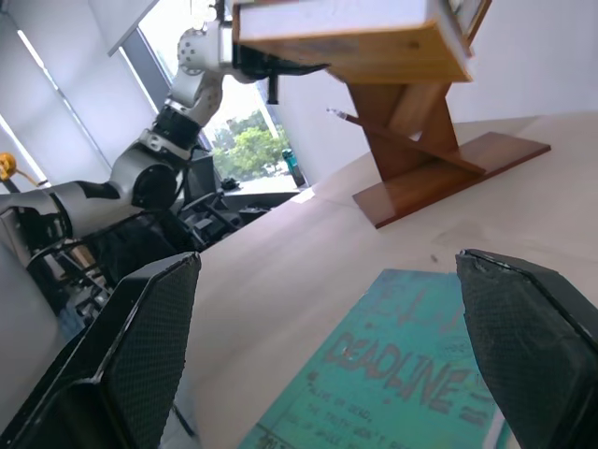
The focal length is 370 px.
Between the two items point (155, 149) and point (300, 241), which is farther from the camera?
point (300, 241)

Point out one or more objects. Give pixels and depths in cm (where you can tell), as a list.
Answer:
- book [355,36]: 29.6 cm
- bookshelf [439,149]

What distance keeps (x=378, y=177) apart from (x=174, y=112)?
0.418m

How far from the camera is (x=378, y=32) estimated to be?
27.8 centimetres

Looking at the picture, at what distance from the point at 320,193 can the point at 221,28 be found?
45.4cm

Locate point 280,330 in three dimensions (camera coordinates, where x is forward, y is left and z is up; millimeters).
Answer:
(447, 17, -129)

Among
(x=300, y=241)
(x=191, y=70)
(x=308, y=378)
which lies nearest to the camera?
(x=308, y=378)

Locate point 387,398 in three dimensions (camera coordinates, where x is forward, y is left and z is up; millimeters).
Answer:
(272, -69, -129)

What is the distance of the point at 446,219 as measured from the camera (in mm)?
493

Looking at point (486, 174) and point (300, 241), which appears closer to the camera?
point (486, 174)

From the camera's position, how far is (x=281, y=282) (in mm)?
545

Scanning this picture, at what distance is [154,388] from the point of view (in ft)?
0.229

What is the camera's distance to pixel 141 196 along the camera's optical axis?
481 mm

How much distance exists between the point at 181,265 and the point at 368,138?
1.985 ft

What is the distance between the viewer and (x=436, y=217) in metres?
0.509

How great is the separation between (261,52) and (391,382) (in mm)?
359

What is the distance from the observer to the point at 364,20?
0.274m

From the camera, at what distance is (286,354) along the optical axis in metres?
0.410
